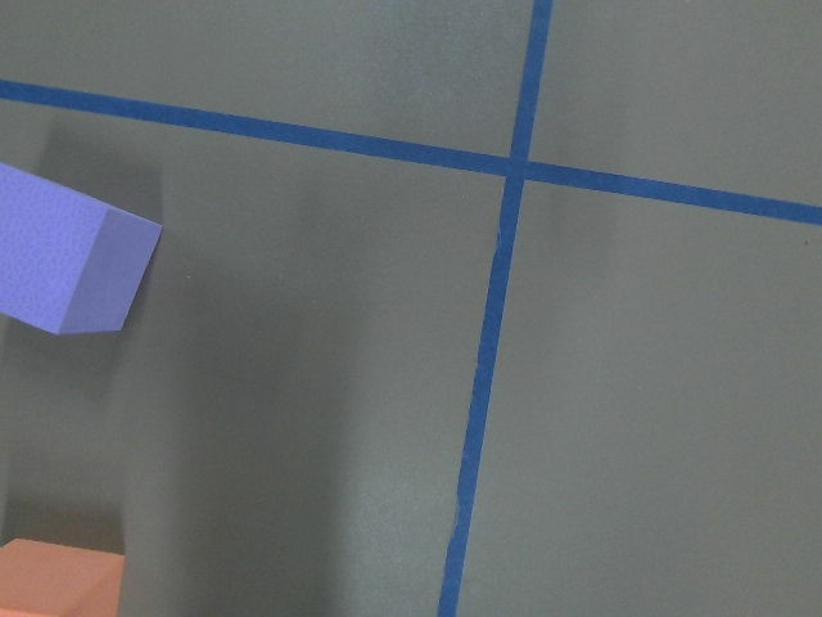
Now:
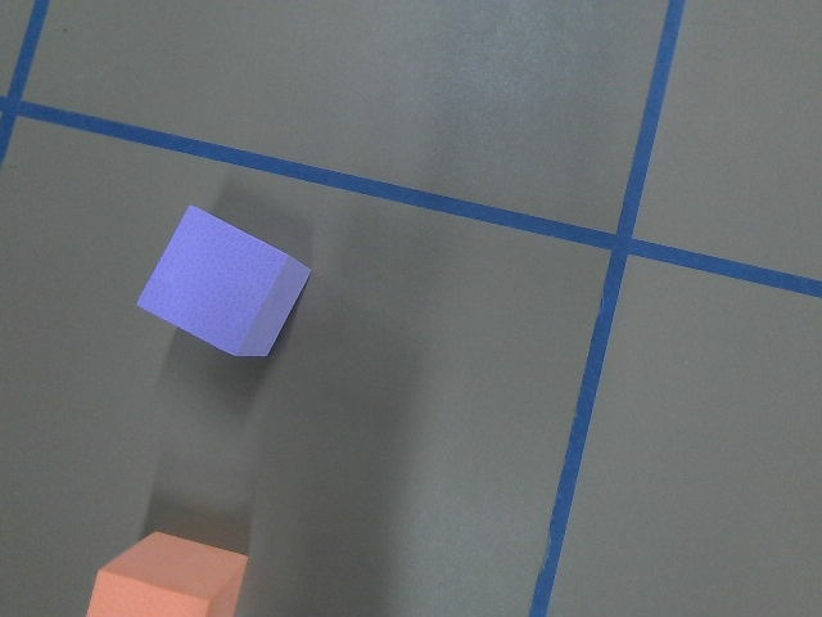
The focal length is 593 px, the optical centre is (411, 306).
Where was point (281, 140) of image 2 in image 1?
[112, 74]
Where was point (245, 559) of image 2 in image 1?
[122, 559]
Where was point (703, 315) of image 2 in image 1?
[611, 242]
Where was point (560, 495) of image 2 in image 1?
[466, 454]
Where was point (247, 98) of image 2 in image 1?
[65, 26]
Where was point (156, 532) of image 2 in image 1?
[14, 540]
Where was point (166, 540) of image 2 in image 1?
[25, 547]
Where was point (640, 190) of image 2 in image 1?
[533, 105]
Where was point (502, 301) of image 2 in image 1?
[386, 244]
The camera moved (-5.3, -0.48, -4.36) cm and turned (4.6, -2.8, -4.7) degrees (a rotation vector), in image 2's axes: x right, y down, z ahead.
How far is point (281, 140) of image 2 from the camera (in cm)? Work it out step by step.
In image 1: (112, 74)
Lens distortion: small
Corrected for the turn = (112, 74) rotated by (-4.6, 2.8, 4.7) degrees = (172, 111)
Disparity in x = 172 - 281 = -109 px
Pixels from centre = 172 - 411 = -239 px
Depth = (focal length * move right - pixels from centre * move ahead) / disparity = (593 * (-5.3) - (-239) * (-4.36)) / (-109) = (-3142.9 - 1042.04) / (-109) = -4184.94 / (-109) = 38.4 cm
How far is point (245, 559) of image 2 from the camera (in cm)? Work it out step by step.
In image 1: (122, 559)
Lens distortion: small
Corrected for the turn = (122, 559) rotated by (-4.6, 2.8, 4.7) degrees = (126, 586)
Disparity in x = 126 - 245 = -119 px
Pixels from centre = 126 - 411 = -285 px
Depth = (focal length * move right - pixels from centre * move ahead) / disparity = (593 * (-5.3) - (-285) * (-4.36)) / (-119) = (-3142.9 - 1242.6) / (-119) = -4385.5 / (-119) = 36.9 cm
